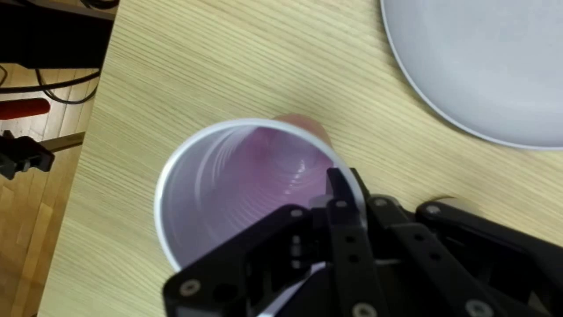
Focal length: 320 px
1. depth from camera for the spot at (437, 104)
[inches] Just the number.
10.4
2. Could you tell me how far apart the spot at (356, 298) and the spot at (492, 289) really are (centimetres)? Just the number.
4.0
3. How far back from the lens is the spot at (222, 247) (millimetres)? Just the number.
103
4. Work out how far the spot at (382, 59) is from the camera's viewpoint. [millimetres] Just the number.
271
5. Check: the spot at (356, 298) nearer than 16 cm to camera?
yes
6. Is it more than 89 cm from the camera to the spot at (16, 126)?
yes
